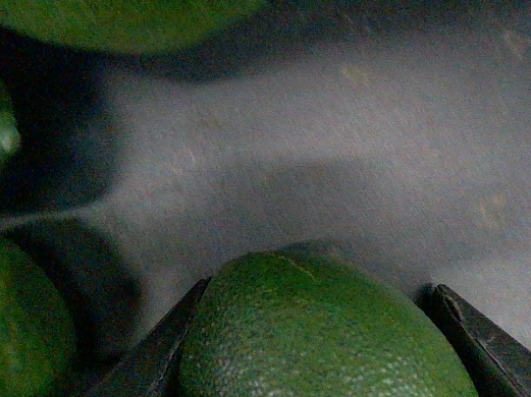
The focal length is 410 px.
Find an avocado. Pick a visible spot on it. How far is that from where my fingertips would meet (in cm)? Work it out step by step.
Where the fingertips would meet: pixel (322, 297), depth ≈ 10.0 cm
Avocado: pixel (307, 351), depth ≈ 6.2 cm
Forward = object depth − fingertip depth = 6.2 − 10.0 = -3.8 cm
Right of the fingertips ≈ -0.5 cm
Down from the fingertips ≈ 0.0 cm
Total distance = √(forward² + right² + down²) = √((-3.8)² + (-0.5)² + 0.0²) = 3.8 cm
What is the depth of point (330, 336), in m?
0.063
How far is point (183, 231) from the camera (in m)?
0.103
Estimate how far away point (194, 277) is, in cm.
10.4
